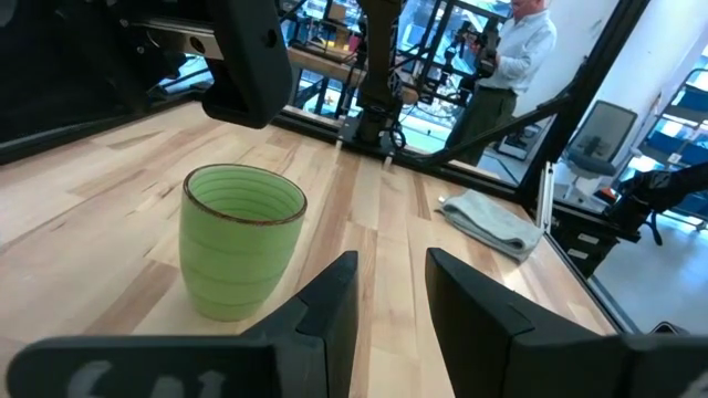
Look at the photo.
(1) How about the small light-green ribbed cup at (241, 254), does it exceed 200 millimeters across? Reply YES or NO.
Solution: NO
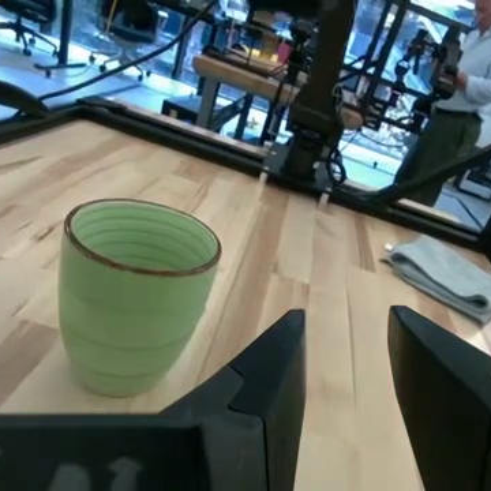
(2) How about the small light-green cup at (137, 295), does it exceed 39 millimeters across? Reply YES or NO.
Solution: YES
